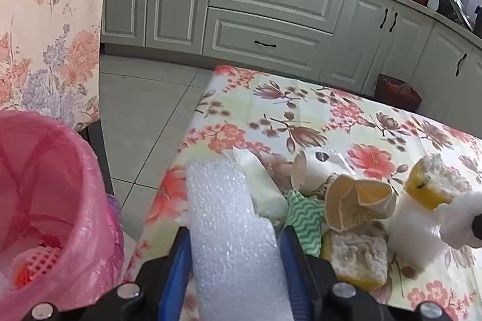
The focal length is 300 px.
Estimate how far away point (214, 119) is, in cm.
39.3
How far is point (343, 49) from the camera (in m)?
1.593
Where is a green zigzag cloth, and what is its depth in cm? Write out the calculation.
Pixel: (306, 211)
Edge pixels: (285, 223), (321, 223)
Size in pixels = 321 - 285 = 36 px
Real size ≈ 3.2 cm
Distance from the camera = focal length × real size / size in pixels = 300 × 3.2 / 36 = 26.7 cm
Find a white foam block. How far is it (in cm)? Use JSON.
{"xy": [244, 309], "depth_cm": 9.8}
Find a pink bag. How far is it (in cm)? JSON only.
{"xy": [2, 177], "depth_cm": 26.4}
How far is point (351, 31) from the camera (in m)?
1.507
